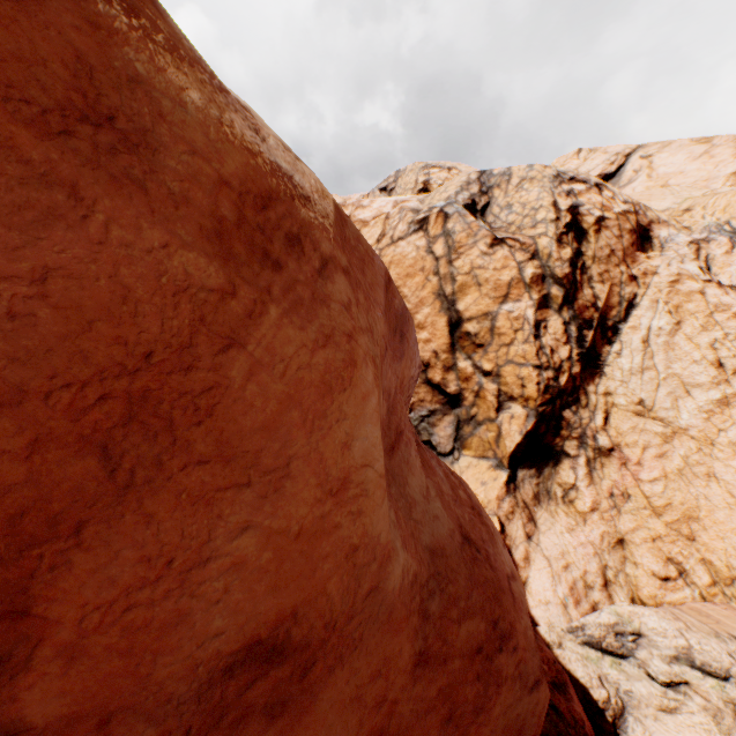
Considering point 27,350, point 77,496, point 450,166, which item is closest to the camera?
point 27,350

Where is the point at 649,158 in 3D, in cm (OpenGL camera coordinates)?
(3901, 2897, -5115)

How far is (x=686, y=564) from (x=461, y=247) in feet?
61.5

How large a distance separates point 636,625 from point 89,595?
18920 mm

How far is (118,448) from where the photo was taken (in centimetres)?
142

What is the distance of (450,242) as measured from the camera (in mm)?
21101

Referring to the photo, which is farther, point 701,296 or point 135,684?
point 701,296

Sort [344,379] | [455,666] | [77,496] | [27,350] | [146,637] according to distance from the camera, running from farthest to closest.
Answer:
[455,666]
[344,379]
[146,637]
[77,496]
[27,350]

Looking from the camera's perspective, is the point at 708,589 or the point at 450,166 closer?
the point at 708,589

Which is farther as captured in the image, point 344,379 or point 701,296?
point 701,296

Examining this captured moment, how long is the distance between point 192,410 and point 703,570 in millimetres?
23982

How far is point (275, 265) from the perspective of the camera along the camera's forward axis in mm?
1900

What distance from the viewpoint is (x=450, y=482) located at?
564 cm

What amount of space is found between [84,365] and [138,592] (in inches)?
39.0

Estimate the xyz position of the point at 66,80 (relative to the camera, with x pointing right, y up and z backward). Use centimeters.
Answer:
(-103, 98, -125)

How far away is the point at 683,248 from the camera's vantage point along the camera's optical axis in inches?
887

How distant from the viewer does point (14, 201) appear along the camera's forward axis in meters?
1.12

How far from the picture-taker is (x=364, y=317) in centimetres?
273

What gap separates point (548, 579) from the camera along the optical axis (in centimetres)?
1652

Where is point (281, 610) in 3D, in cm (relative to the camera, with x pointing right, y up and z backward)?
(-48, -133, -204)

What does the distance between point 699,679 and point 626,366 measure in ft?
44.5

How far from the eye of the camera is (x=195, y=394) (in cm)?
160

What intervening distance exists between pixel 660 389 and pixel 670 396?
60 centimetres
